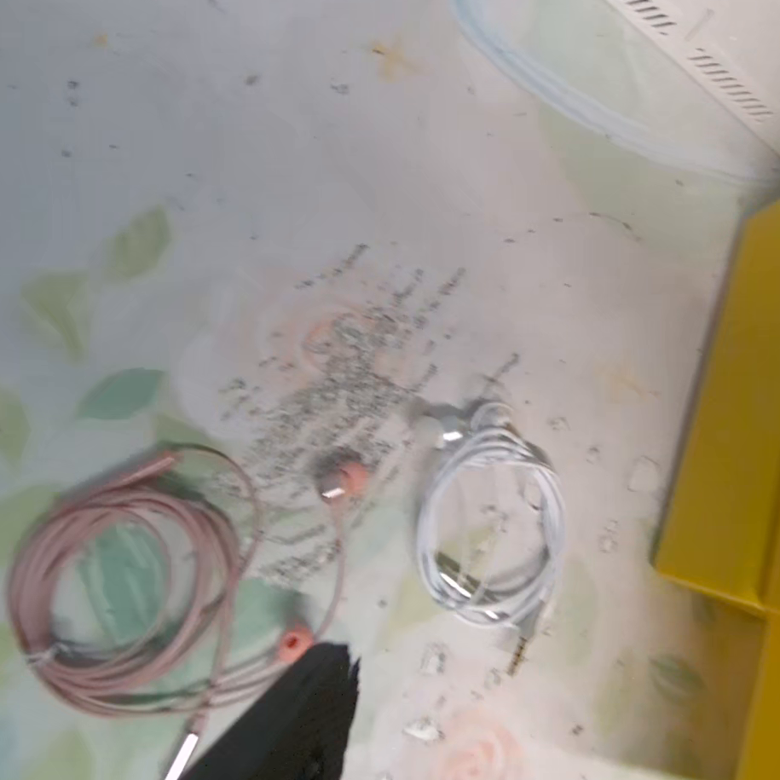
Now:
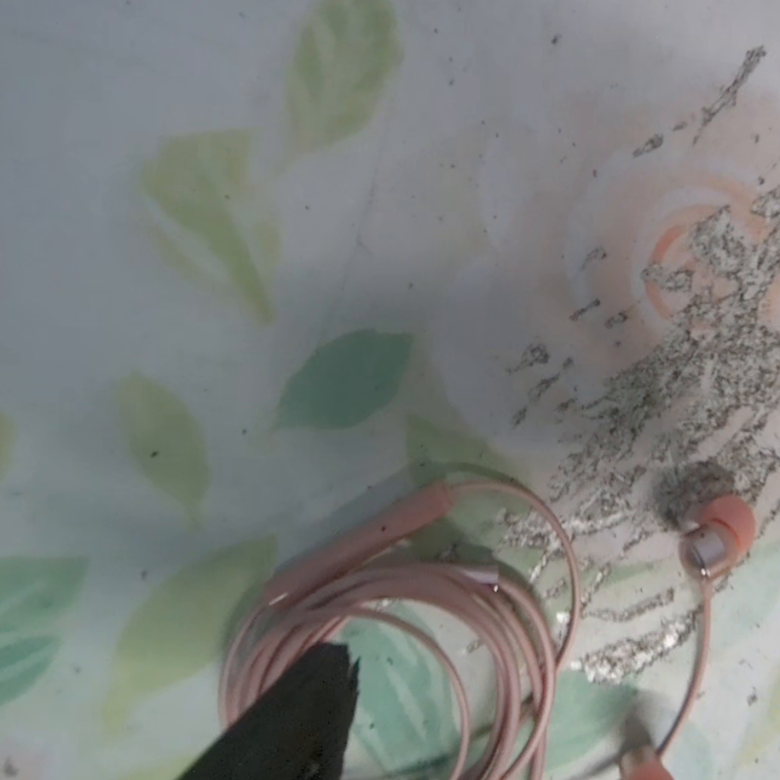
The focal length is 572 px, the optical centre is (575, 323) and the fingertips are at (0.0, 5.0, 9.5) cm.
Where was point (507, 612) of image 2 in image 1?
[209, 530]
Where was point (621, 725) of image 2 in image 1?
[288, 618]
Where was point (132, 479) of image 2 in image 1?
out of view
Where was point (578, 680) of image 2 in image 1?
[258, 584]
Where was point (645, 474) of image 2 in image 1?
[304, 452]
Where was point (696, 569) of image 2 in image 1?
[332, 505]
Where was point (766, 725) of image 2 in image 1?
[394, 623]
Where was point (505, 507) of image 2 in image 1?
[214, 469]
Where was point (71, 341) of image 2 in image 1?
out of view
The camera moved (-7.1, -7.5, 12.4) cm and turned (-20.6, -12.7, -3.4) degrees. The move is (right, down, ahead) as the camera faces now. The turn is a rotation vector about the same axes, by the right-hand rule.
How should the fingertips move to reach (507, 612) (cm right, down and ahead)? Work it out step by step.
Match in image 1: (209, 530)
Lens distortion: small
With the camera's turn undone = (209, 530) rotated by (20.6, 12.7, 3.4) degrees = (378, 291)
Disparity in y = 291 - 612 = -321 px
Pixels from centre = 291 - 323 = -32 px
Depth = (focal length * move down - pixels from centre * move ahead) / disparity = (572 * (-7.5) - (-32) * 12.4) / (-321) = (-4290 - (-396.8)) / (-321) = -3893.2 / (-321) = 12.1 cm
Right of the camera ≈ -1.4 cm
Down from the camera ≈ 5.7 cm
Offset = (right, down, depth) - fingertips = (-1.4, 5.7, 12.1) - (0.0, 5.0, 9.5) = (-1.4, 0.7, 2.6) cm
Would the fingertips close on that exact spot? no
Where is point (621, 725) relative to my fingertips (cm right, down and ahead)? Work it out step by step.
Match in image 1: (288, 618)
Lens distortion: small
With the camera's turn undone = (288, 618) rotated by (20.6, 12.7, 3.4) degrees = (445, 367)
Disparity in y = 367 - 725 = -358 px
Pixels from centre = 367 - 323 = 44 px
Depth = (focal length * move down - pixels from centre * move ahead) / disparity = (572 * (-7.5) - 44 * 12.4) / (-358) = (-4290 - 545.6) / (-358) = -4835.6 / (-358) = 13.5 cm
Right of the camera ≈ 1.1 cm
Down from the camera ≈ 8.8 cm
Offset = (right, down, depth) - fingertips = (1.1, 8.8, 13.5) - (0.0, 5.0, 9.5) = (1.1, 3.8, 4.0) cm
Would the fingertips close on that exact spot? no
